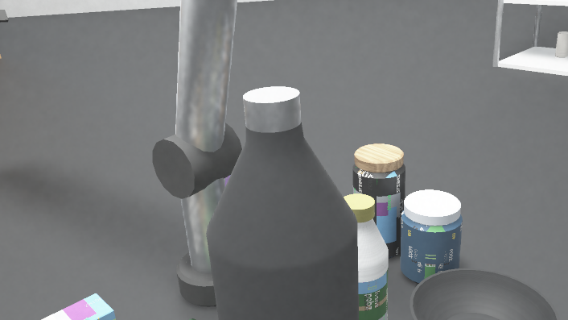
The distance from the camera to the surface at <397, 280> comes out to sixty-three centimetres.
Looking through the camera, the surface at <63, 116> is about one hundred thirty-four centimetres away.
The distance separating the bottle @ <283, 244> and the surface at <397, 210> is roughly forty centimetres.
The range from the camera to the jar @ <430, 234> is fifty-nine centimetres.
The depth of the bowl @ <484, 315> is fifty-six centimetres.
